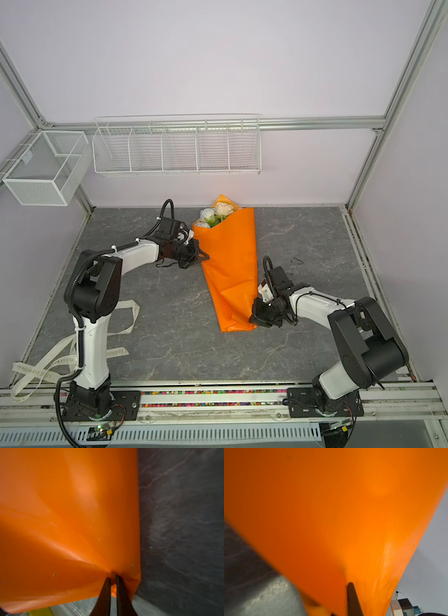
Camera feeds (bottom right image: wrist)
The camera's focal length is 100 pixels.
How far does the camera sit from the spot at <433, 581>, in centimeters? 53.3 cm
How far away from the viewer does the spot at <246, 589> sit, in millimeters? 76 mm
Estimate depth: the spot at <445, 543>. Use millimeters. 480 mm
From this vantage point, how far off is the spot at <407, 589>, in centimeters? 63.2 cm
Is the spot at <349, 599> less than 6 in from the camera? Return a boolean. true
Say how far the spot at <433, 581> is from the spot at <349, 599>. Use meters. 0.730 m
